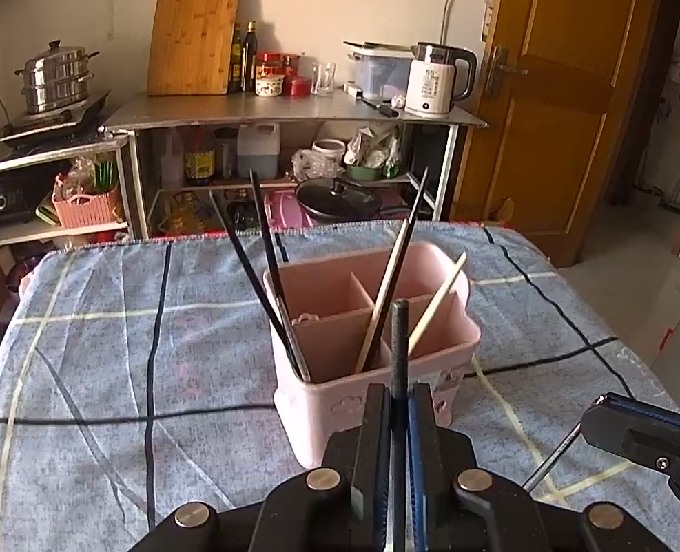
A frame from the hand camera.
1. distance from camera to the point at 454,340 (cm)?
33.9
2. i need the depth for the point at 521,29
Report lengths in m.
1.192
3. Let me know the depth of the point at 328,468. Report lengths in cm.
8.4
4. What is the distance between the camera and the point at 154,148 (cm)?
135.8
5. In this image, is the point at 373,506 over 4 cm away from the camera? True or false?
True.
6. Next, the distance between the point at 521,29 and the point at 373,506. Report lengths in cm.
156.3
